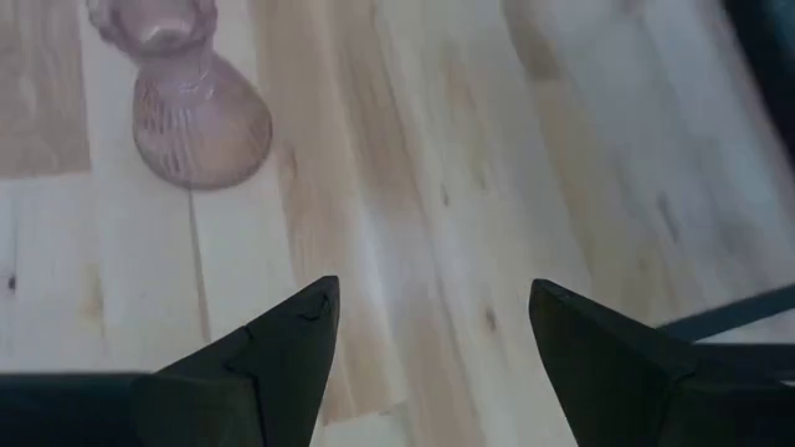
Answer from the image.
### Hey, is the hand aimed at the pink holder at pixel [186, 106] to within about 2 inches?
nope

### Along the tool's pointing axis, how far past the tip is the pink holder at pixel [186, 106] (inches)? Use a full sentence.
The approach depth from the fingertips to the pink holder at pixel [186, 106] is about 3.3 inches.

